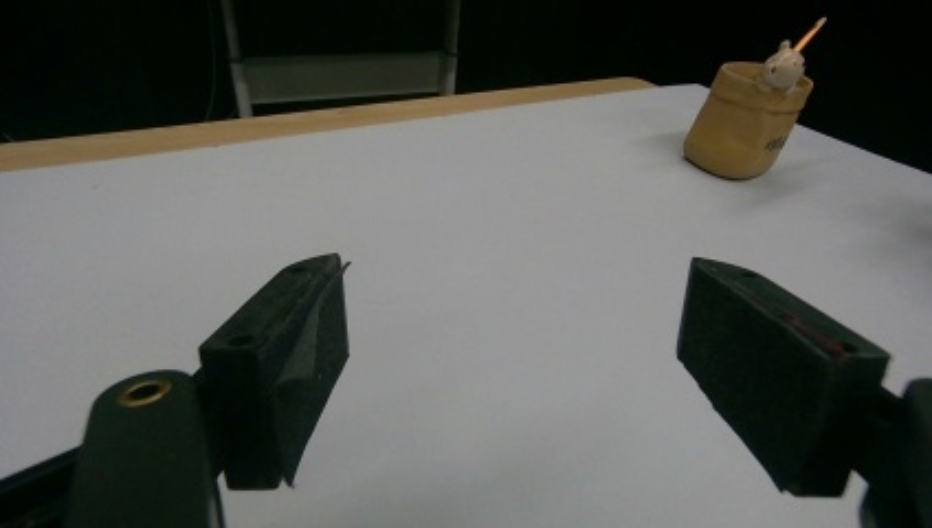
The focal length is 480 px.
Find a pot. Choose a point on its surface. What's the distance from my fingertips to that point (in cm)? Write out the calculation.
Where the fingertips would meet: at (507, 296), depth ≈ 11.4 cm
Pot: at (746, 119), depth ≈ 37.9 cm
Ahead = object depth - fingertip depth = 37.9 - 11.4 = 26.5 cm
Right of the fingertips ≈ 21.4 cm
Down from the fingertips ≈ -12.3 cm
Total distance = √(ahead² + right² + down²) = √(26.5² + 21.4² + (-12.3)²) = 36.2 cm
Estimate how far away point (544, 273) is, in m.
0.281
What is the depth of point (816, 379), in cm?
6.7
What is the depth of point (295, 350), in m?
0.073
